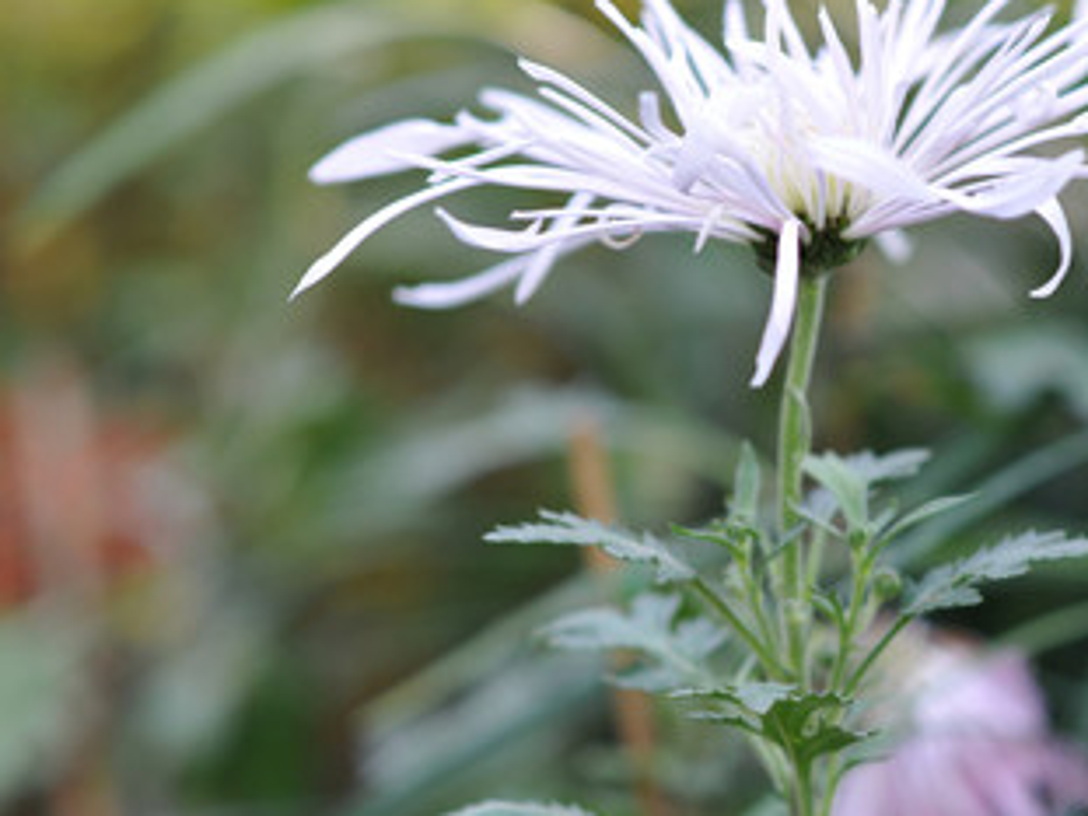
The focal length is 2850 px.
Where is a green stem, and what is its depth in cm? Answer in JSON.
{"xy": [795, 471], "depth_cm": 27.7}
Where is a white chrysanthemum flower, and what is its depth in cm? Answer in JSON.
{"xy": [809, 127], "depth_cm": 28.1}
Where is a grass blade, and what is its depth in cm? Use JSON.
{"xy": [281, 68], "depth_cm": 53.6}
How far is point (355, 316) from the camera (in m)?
0.75
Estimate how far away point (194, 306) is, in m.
0.74
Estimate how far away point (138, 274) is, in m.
0.76
